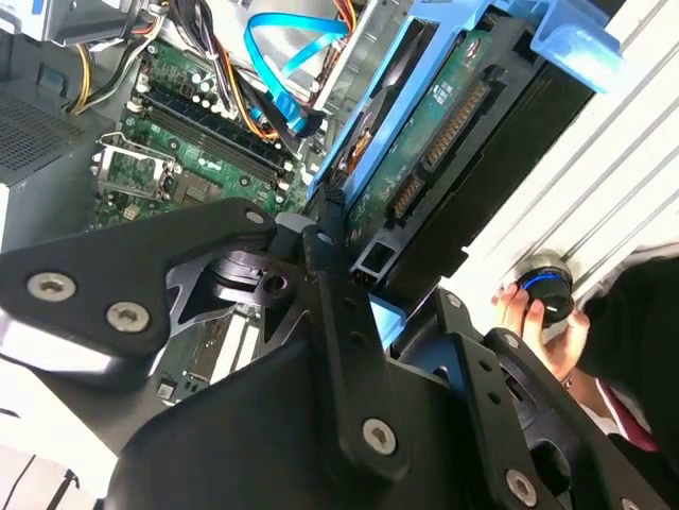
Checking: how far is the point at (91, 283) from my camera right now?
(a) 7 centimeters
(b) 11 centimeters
(a) 7 centimeters
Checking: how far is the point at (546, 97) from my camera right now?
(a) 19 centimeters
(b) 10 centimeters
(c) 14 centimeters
(b) 10 centimeters
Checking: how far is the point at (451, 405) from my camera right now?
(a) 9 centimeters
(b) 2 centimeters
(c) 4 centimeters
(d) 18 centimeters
(a) 9 centimeters
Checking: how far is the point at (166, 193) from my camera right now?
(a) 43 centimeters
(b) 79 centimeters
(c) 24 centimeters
(a) 43 centimeters
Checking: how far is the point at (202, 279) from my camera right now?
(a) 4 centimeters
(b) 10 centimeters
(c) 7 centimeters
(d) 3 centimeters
(b) 10 centimeters
